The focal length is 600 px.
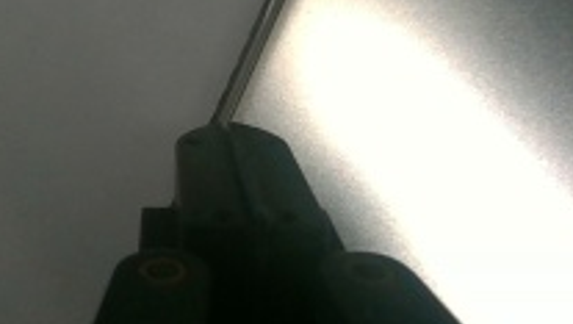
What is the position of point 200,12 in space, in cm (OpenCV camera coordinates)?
(-1.8, -3.0, 12.1)

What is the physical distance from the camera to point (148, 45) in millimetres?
120

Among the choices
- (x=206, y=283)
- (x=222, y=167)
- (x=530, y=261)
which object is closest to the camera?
(x=206, y=283)

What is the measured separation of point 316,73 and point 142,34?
1.43 inches

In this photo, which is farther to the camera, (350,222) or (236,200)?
(350,222)

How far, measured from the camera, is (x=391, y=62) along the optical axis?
0.389 ft

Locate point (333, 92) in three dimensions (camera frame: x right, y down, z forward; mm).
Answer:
(8, -13, 118)

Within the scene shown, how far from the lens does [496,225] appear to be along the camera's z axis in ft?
0.372

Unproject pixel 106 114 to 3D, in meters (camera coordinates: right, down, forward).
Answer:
(-0.036, -0.010, 0.118)

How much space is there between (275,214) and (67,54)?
0.220 ft

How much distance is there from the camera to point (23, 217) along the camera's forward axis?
0.114 metres

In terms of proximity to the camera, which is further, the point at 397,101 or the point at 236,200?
the point at 397,101

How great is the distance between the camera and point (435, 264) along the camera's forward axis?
11.2cm

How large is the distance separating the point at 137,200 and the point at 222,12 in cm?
4.2

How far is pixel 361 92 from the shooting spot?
0.118m

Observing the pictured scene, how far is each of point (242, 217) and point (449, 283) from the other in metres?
0.049

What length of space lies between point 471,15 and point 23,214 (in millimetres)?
95

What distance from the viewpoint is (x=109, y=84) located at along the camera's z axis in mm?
119

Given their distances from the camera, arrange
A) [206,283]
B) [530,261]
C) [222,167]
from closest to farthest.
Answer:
[206,283] < [222,167] < [530,261]

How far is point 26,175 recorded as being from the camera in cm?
11.6

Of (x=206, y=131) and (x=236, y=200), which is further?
(x=206, y=131)

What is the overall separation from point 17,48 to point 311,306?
8.7cm

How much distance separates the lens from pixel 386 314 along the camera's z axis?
0.066 meters
